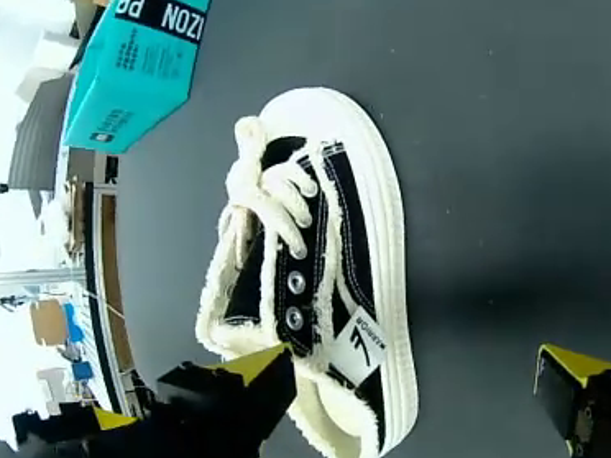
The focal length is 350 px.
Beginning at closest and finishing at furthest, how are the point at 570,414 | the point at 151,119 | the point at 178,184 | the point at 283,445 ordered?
the point at 570,414 → the point at 283,445 → the point at 178,184 → the point at 151,119

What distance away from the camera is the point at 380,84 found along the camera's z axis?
23.2 cm

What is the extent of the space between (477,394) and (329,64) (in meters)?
0.274

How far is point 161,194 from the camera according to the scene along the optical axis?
489 millimetres

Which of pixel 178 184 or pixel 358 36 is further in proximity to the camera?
pixel 178 184

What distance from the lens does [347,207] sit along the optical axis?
7.85 inches

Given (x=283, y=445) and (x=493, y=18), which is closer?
(x=493, y=18)

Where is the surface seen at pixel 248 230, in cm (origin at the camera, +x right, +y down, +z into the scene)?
(-3.3, 0.1, 20.0)

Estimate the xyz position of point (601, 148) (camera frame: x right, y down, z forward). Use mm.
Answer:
(156, -44, 131)

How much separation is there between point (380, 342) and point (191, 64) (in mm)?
445

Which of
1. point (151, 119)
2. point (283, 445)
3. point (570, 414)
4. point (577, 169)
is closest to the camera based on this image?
point (570, 414)

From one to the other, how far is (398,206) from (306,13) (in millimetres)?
221

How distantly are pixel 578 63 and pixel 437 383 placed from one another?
0.736 ft

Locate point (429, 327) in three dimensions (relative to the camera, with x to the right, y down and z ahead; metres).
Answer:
(0.077, 0.064, 0.205)

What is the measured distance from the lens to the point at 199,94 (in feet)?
1.396

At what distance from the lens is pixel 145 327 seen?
560 mm

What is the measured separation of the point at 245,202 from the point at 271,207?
0.015m

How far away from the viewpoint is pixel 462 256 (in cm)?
19.1

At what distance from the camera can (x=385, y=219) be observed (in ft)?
0.672

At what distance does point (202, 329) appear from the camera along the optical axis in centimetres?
20.3

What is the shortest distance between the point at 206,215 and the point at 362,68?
0.239m

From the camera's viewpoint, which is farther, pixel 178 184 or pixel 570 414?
pixel 178 184

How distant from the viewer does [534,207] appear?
0.160m
